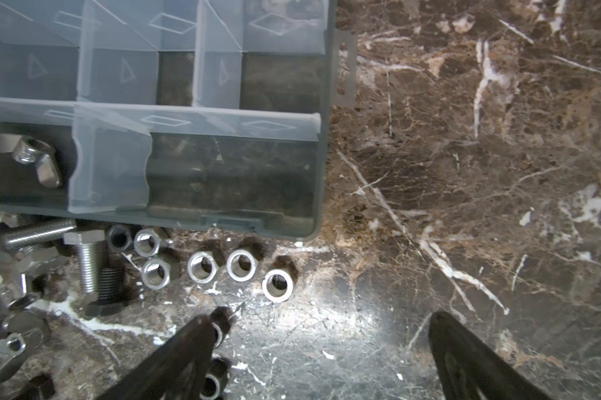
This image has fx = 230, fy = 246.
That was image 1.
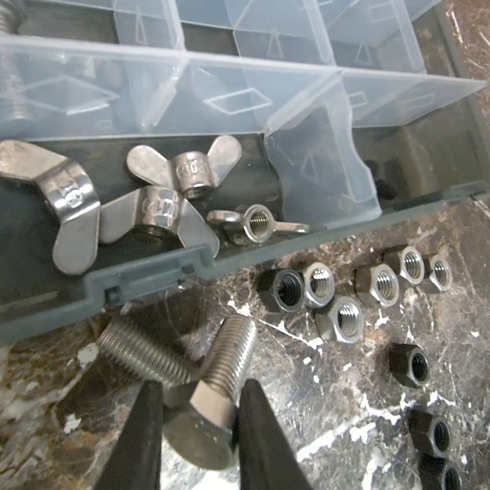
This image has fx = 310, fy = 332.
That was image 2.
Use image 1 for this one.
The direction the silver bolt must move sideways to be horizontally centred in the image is right.
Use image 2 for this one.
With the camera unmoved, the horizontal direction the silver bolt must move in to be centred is right.
